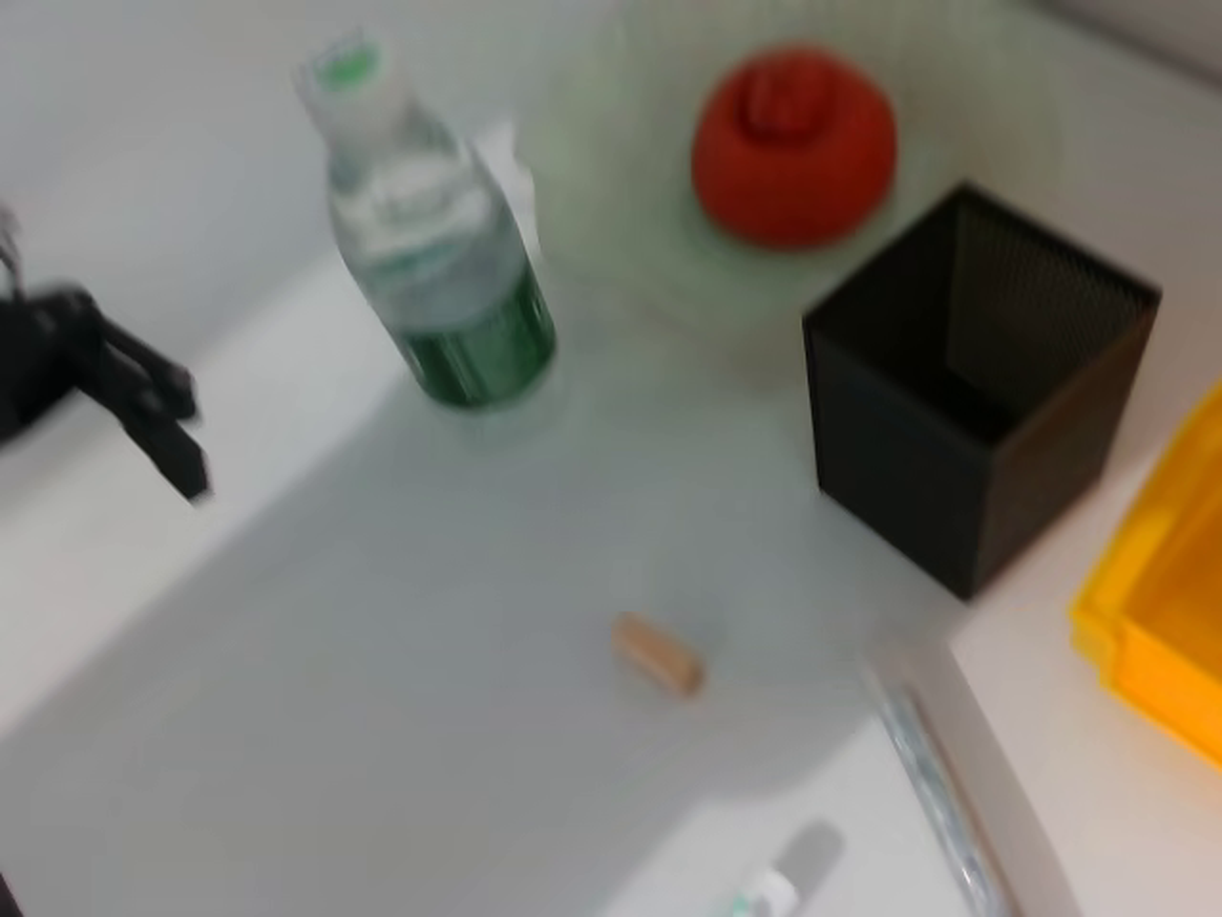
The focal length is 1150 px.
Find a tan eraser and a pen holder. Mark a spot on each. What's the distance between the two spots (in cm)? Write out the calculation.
Tan eraser: pixel (652, 648), depth ~ 39.1 cm
Pen holder: pixel (974, 362), depth ~ 41.7 cm
Gap across the image ~ 15.3 cm
Depth gap = 41.7 - 39.1 = 2.6 cm
Straight-line distance = sqrt(gap across the image**2 + depth gap**2) = sqrt(15.3**2 + 2.6**2) = 15.5 cm
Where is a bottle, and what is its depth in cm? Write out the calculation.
Position in the image: (422, 220)
Opposite edges: (321, 57), (522, 392)
Apparent size = sqrt((522 - 321)**2 + (392 - 57)**2) = 391 px
Real size ~ 14.1 cm
Distance from the camera = focal length * real size / apparent size = 1150 * 14.1 / 391 = 41.5 cm
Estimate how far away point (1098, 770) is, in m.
0.361
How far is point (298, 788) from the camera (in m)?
0.406
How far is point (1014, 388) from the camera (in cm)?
41.0
